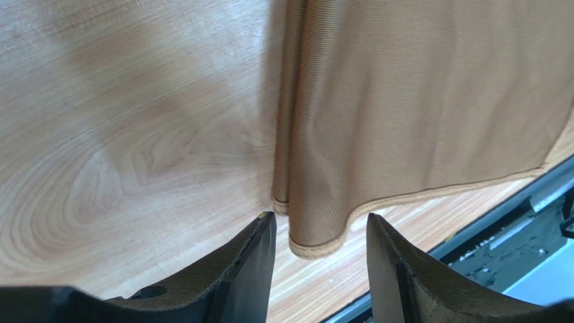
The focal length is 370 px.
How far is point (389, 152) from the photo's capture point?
20.6cm

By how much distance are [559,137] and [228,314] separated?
0.313 m

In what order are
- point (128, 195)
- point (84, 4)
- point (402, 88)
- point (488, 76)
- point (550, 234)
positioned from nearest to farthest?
point (84, 4), point (128, 195), point (402, 88), point (488, 76), point (550, 234)

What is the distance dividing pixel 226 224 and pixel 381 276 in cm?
9.2

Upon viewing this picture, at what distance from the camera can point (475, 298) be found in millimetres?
66

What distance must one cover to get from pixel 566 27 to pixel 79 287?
0.301 m

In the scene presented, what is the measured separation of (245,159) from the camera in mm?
170

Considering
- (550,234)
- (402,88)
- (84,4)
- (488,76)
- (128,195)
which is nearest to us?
(84,4)

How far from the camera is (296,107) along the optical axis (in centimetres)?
16.7

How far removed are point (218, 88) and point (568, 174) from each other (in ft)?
1.118

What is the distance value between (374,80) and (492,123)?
0.359 feet

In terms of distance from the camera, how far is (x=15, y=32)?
0.116 meters

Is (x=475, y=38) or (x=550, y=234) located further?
(x=550, y=234)

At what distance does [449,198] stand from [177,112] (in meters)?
0.199

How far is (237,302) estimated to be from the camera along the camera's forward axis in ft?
0.281

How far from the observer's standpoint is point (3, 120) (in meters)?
0.126

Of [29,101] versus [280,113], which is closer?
[29,101]

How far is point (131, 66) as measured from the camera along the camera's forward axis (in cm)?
13.2

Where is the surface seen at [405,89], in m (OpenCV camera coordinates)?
(0.062, -0.037, 0.188)

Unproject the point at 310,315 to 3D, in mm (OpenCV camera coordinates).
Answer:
(17, 107, 255)

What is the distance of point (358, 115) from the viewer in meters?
0.184

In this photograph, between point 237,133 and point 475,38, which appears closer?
point 237,133

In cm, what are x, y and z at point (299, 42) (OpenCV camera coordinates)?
(0.6, -4.8, 15.2)
